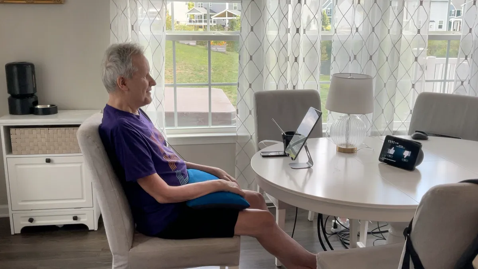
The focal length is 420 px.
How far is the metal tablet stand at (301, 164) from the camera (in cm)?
202.5
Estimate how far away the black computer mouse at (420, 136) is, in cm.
245.9
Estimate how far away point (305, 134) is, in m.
2.025
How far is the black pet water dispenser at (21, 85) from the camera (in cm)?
287.9
